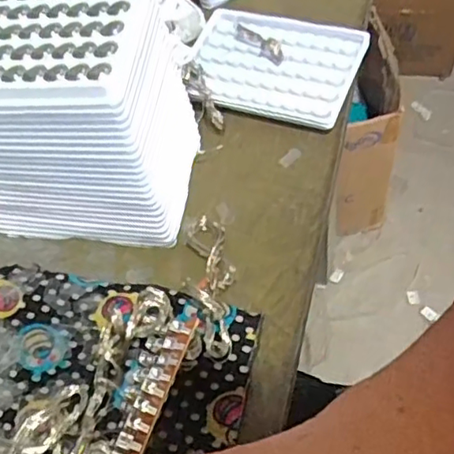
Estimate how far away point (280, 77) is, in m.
0.456
